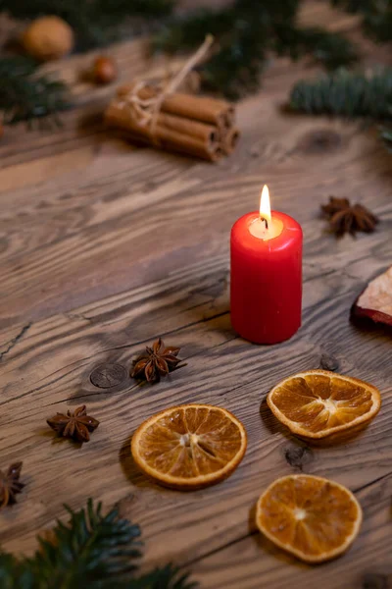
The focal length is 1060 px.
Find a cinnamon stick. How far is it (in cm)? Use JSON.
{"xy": [188, 105], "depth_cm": 67.0}
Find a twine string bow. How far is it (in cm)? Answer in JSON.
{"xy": [155, 103], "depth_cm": 68.0}
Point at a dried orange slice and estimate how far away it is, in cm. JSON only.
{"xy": [189, 446], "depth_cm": 50.6}
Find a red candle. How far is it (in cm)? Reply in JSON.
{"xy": [266, 275], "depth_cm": 53.5}
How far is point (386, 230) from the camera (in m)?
0.623
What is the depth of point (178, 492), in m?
0.501
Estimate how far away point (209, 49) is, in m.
0.773
